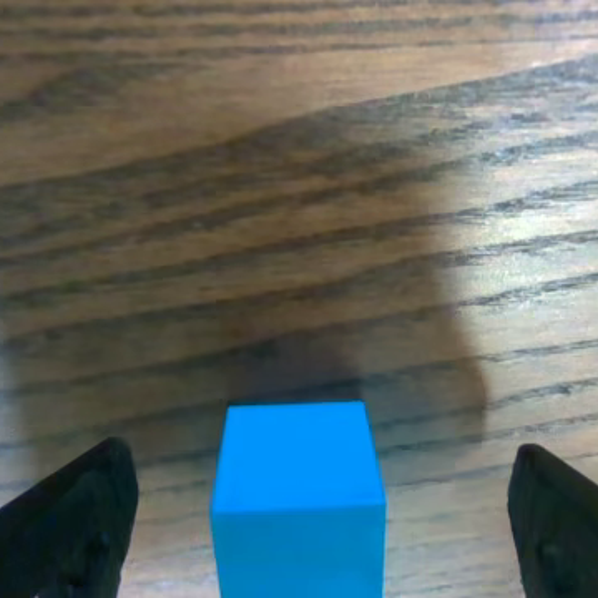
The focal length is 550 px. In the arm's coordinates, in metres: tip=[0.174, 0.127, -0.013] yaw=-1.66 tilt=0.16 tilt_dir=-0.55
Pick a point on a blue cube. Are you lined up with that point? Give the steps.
Blue cube: pixel (296, 487)
Spot straight below the gripper: (321, 471)
Error right in the image ≈ -0.005 m
Error up in the image ≈ 0.013 m, ignoring height (the point only appears below the landing spot because of the viewpoint)
Image right, in the arm's axes = (cos(yaw), sin(yaw)) = (cos(-1.66), sin(-1.66)) = (-0.089, -0.996)
Image up, in the arm's axes = (-sin(yaw), cos(yaw)) = (0.996, -0.089)
Move = error right × image right + error up × image up = -0.005 × (-0.089, -0.996) + 0.013 × (0.996, -0.089) = (0.013, 0.004) m
Target = tip + move = (0.174, 0.127) + (0.013, 0.004) = (0.187, 0.131) m
Length of the move = √(0.013² + 0.004²) = 0.014 m
Lined up (within 0.02 m)? 0.014 < 0.02, so yes
